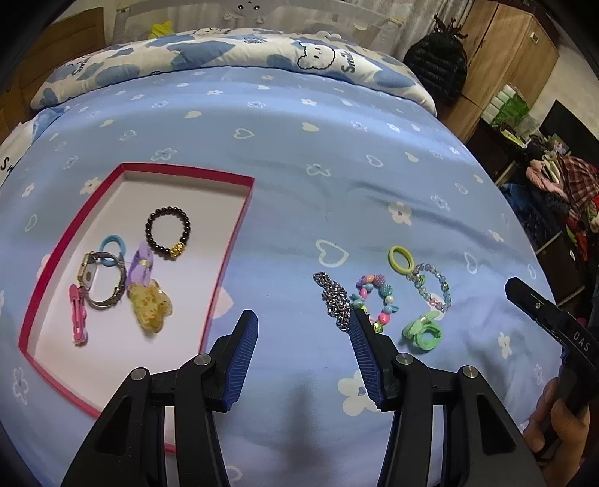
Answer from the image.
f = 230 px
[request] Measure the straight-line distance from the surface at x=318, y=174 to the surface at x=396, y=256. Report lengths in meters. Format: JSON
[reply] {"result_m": 0.164}
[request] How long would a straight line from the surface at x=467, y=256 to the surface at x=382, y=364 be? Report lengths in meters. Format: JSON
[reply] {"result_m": 0.338}
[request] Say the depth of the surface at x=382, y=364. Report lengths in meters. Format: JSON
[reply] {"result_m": 0.074}
